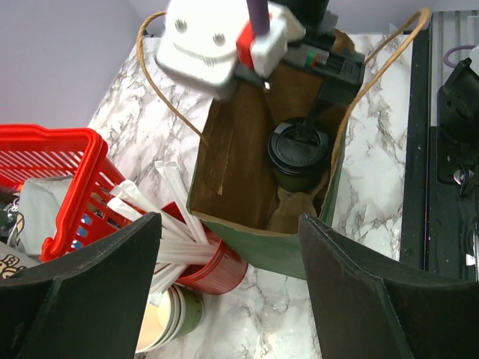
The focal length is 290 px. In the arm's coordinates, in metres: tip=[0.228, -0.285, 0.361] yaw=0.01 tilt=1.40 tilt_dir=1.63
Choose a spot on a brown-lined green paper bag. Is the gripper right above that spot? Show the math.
Brown-lined green paper bag: pixel (233, 198)
Where the gripper would land: (292, 304)
Offset right in the picture: about -0.044 m
Offset up in the picture: about 0.096 m
Picture right, in the arm's axes = (cos(yaw), sin(yaw)) = (cos(0.01), sin(0.01)) = (1.000, 0.010)
Picture up, in the arm's axes = (-sin(yaw), cos(yaw)) = (-0.010, 1.000)
Move = offset right * picture right + offset up * picture up = -0.044 * (1.000, 0.010) + 0.096 * (-0.010, 1.000) = (-0.045, 0.096) m
Goal = tip + move = (0.228, -0.285) + (-0.045, 0.096) = (0.183, -0.189) m
Length of the move = sqrt((-0.045)^2 + 0.096^2) = 0.106 m
Lined up (within 0.02 m)? 0.106 >= 0.02, so no
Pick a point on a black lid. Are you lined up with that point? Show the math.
Black lid: pixel (298, 147)
Where the gripper would land: (292, 304)
Offset right in the picture: about 0.036 m
Offset up in the picture: about 0.180 m
Picture right, in the arm's axes = (cos(yaw), sin(yaw)) = (cos(0.01), sin(0.01)) = (1.000, 0.010)
Picture up, in the arm's axes = (-sin(yaw), cos(yaw)) = (-0.010, 1.000)
Move = offset right * picture right + offset up * picture up = 0.036 * (1.000, 0.010) + 0.180 * (-0.010, 1.000) = (0.034, 0.180) m
Goal = tip + move = (0.228, -0.285) + (0.034, 0.180) = (0.262, -0.105) m
Length of the move = sqrt(0.034^2 + 0.180^2) = 0.183 m
Lined up (within 0.02 m)? 0.183 >= 0.02, so no
